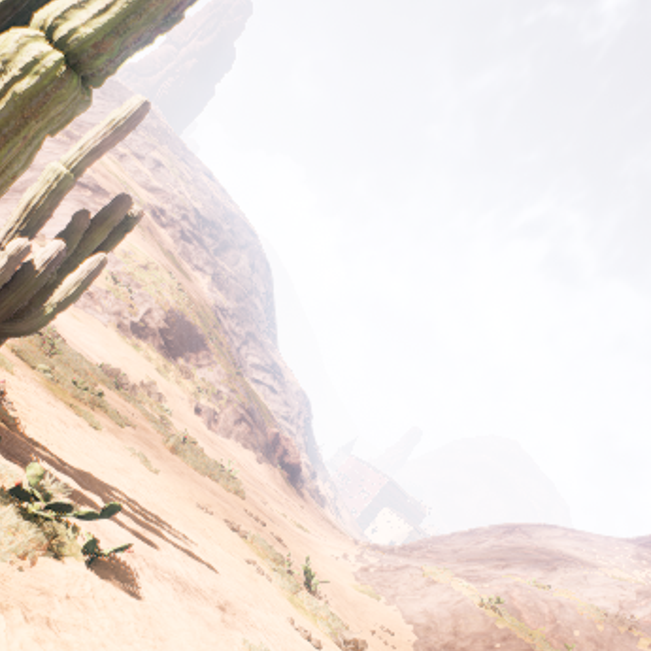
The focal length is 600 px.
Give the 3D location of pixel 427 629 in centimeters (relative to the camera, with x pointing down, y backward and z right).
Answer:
(871, -1588, 291)

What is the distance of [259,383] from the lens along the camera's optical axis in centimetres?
6720

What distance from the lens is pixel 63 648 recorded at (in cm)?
381

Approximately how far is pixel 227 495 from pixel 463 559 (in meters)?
18.7

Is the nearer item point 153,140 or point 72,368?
point 72,368

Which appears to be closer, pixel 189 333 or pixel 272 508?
pixel 272 508

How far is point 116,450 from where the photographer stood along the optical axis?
1128 centimetres

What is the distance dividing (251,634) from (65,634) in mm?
3462

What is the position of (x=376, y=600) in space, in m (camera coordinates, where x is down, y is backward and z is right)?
(8.51, -17.37, 1.57)

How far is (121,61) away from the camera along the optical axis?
259cm

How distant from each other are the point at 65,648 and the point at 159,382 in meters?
28.2

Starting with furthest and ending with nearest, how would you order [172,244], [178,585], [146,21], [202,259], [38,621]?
[202,259], [172,244], [178,585], [38,621], [146,21]

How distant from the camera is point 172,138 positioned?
87.4 meters

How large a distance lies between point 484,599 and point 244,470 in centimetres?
1563

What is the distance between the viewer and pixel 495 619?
16.6 meters

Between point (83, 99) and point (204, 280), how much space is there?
211 ft

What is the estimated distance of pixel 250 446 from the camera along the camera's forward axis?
41.9 m

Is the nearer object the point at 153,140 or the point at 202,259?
the point at 202,259

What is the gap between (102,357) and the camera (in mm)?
26690

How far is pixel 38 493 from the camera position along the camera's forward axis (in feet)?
17.7

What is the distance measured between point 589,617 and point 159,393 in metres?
20.2

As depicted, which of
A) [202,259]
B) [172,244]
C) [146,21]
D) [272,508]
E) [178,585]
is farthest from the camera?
[202,259]

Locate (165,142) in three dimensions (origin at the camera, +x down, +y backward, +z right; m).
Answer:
(-21.92, -83.36, -19.65)
